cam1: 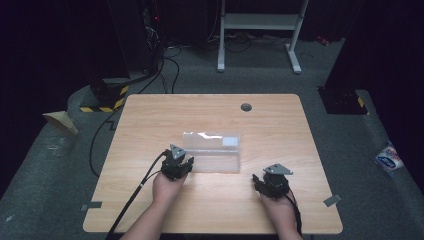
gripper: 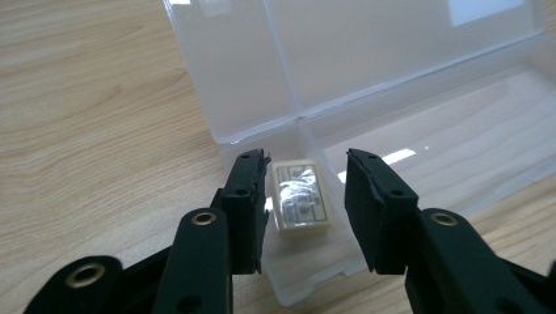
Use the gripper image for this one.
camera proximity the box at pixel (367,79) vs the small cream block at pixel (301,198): the small cream block
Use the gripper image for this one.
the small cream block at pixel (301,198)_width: 20 millimeters
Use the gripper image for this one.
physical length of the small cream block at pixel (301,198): 31 millimeters
